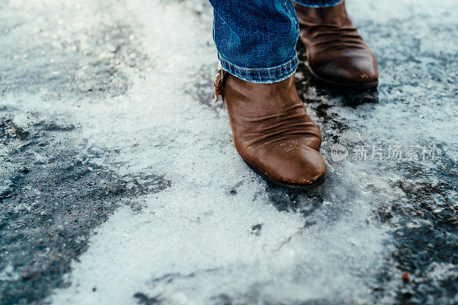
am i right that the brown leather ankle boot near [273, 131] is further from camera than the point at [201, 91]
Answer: Nope
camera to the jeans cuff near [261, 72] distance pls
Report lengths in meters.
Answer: Maybe 0.669 m.
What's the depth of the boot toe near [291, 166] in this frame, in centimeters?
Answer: Maybe 64.0 cm.
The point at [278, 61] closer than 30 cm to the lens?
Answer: Nope
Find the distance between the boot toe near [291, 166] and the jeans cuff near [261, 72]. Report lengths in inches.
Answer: About 5.4 in apart.
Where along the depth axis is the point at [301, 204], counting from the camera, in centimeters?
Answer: 64.0 cm from the camera.
